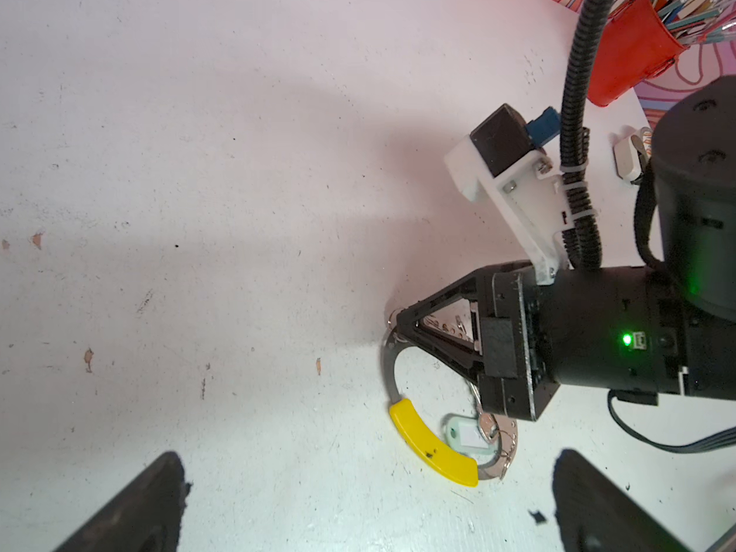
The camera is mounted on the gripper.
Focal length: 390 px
- Which is the more faraway one, the point at [668, 504] or the point at [417, 523]? Reply in plain English.
- Looking at the point at [668, 504] and the point at [417, 523], the one further back is the point at [668, 504].
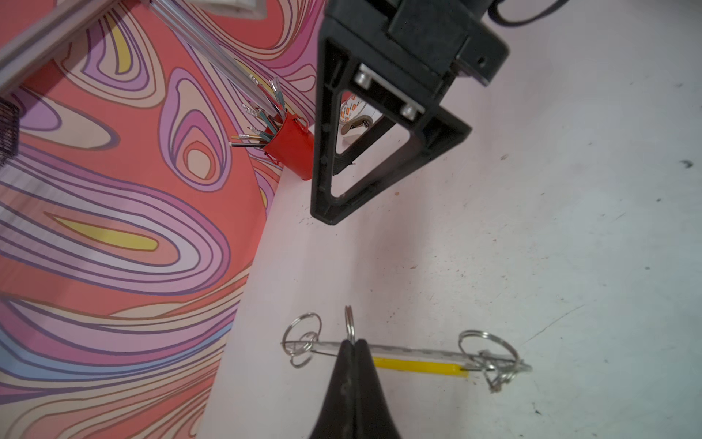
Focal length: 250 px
- Which is the more faraway one, the point at [175, 187] or the point at [332, 134]? Reply in plain English.
- Looking at the point at [175, 187] and the point at [332, 134], the one further back is the point at [175, 187].
